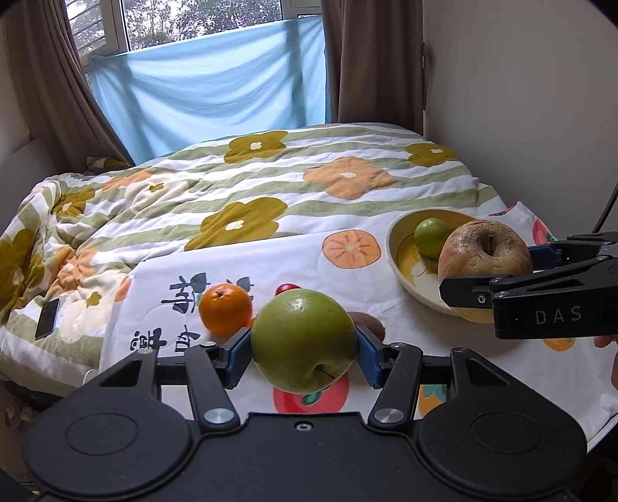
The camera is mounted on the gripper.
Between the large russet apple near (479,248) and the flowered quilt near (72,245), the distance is 45 inches.
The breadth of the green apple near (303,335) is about 2 inches.
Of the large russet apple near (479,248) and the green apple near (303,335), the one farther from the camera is the large russet apple.
